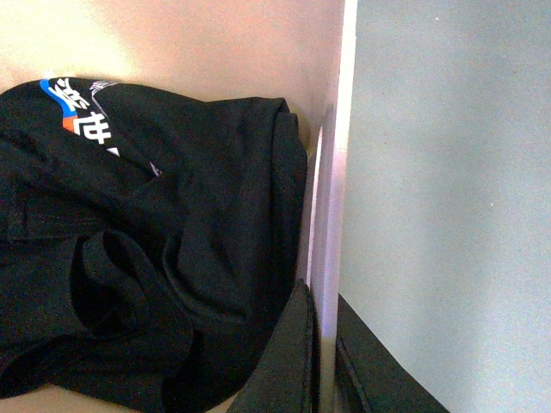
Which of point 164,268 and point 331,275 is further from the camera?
point 164,268

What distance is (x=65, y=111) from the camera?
25.3cm

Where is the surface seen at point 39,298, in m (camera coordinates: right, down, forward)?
(-0.154, 0.057, 0.220)

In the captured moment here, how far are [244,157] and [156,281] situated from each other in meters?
0.101

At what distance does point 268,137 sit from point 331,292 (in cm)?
15.2

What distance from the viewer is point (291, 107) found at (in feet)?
0.748

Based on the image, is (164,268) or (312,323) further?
(164,268)

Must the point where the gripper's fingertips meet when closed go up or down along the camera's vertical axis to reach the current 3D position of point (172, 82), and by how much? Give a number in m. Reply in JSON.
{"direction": "up", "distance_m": 0.113}

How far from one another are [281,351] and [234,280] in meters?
0.141

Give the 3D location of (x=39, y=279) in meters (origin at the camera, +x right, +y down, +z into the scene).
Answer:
(-0.158, 0.046, 0.227)

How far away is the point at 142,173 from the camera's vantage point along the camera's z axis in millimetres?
253

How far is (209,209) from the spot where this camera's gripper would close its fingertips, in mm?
138

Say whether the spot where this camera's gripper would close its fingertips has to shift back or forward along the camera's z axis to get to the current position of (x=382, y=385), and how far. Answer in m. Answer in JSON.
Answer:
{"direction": "back", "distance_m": 0.037}

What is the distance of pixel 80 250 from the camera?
0.753 ft

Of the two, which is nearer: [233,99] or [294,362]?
[294,362]

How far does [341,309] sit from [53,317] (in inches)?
8.31

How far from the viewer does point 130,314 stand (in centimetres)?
23.4

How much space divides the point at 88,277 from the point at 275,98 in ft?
0.561

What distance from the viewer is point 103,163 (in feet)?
0.820

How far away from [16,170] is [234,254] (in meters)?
0.180

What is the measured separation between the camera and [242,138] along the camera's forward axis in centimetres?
23.0

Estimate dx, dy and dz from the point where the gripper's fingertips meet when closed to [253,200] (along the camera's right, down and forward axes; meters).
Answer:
(-0.021, -0.028, 0.105)

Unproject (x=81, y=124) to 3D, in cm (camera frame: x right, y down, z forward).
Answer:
(-14.4, -6.4, 25.2)

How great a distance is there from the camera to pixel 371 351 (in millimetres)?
70

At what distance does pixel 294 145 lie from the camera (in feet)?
0.693
